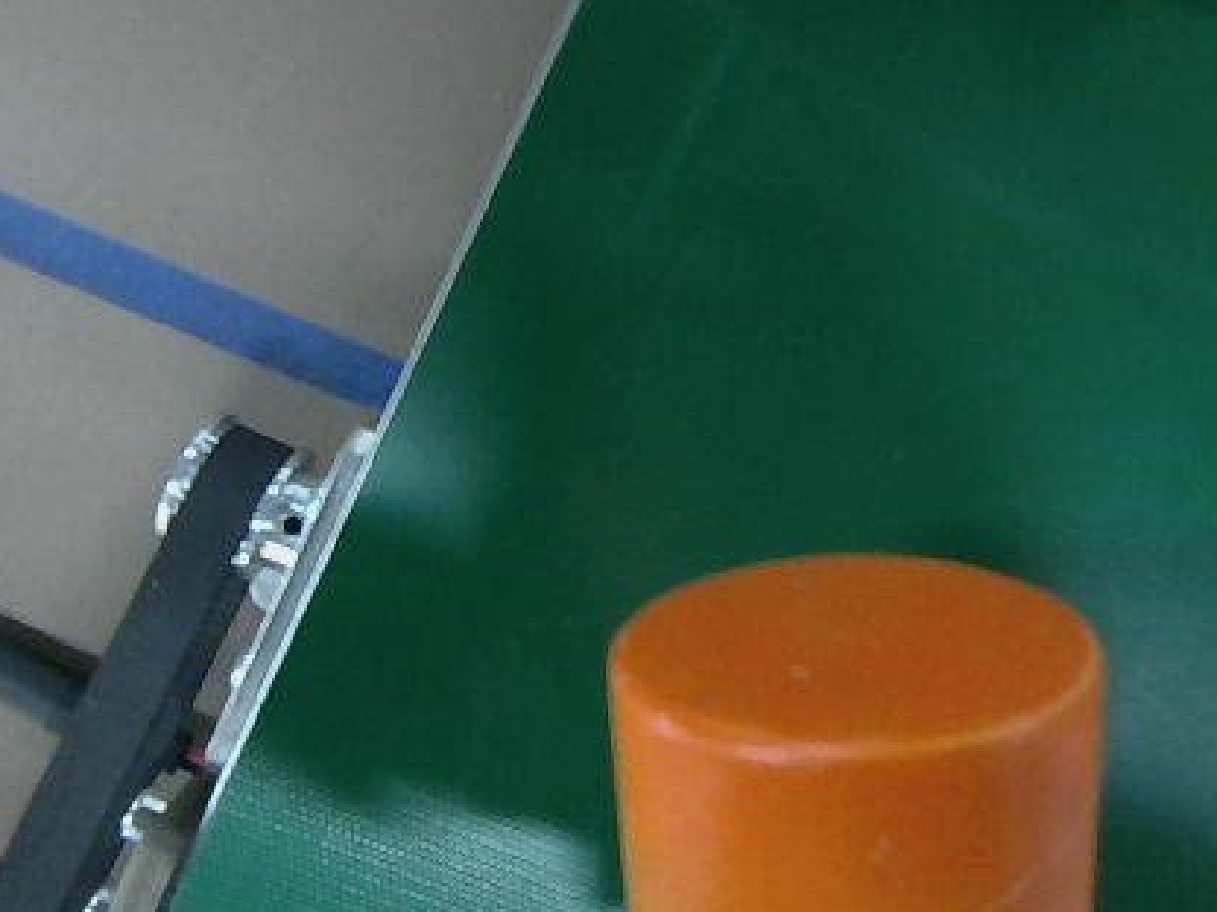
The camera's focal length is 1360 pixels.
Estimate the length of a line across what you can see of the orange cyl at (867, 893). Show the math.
Actual size ≈ 4.3 cm
Edge pixels: (627, 893), (1092, 893)
Size in the image = 1092 − 627 = 465 px
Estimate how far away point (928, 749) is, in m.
0.111
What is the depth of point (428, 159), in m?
0.229
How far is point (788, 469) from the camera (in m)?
0.168
